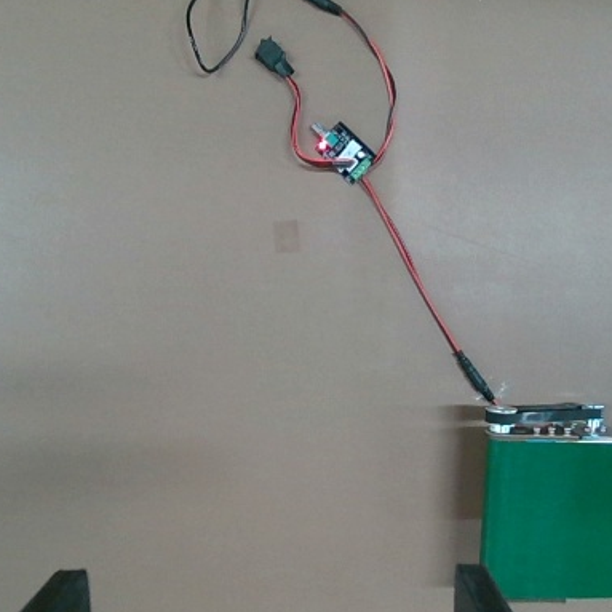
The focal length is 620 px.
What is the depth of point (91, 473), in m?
0.601
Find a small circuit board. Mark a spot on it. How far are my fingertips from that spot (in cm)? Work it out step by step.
Where the fingertips would meet: pixel (276, 581), depth ≈ 16.4 cm
Small circuit board: pixel (336, 144), depth ≈ 57.2 cm
Ahead = object depth - fingertip depth = 57.2 - 16.4 = 40.8 cm
Right of the fingertips ≈ 3.0 cm
Down from the fingertips ≈ -25.0 cm
Distance = √(ahead² + right² + down²) = √(40.8² + 3.0² + (-25.0)²) = 47.9 cm
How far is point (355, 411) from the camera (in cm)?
61.1
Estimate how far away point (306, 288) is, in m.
0.595
